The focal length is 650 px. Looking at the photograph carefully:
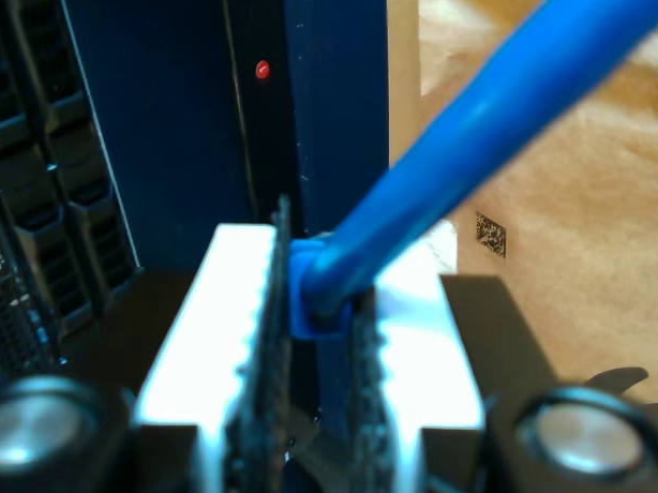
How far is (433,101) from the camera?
293mm

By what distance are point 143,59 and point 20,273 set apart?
0.126 m

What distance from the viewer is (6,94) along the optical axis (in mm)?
295

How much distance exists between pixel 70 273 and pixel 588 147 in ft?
0.853

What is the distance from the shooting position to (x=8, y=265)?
0.326 metres

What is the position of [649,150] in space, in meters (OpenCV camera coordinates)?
(0.120, -0.036, 0.244)

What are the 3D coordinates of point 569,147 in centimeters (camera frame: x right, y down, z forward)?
(9.8, -4.0, 26.5)

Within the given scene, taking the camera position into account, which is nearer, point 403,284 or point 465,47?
point 403,284

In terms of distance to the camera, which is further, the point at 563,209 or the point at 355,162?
the point at 355,162

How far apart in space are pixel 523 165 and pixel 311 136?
0.194 metres

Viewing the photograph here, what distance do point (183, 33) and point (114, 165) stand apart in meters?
0.082

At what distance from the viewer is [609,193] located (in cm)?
26.2

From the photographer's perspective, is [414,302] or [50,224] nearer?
[414,302]

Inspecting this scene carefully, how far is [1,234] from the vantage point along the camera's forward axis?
0.318 metres

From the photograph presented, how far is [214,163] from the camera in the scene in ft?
1.355

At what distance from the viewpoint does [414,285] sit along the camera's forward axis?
9.2cm

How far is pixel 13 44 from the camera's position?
28.8 centimetres
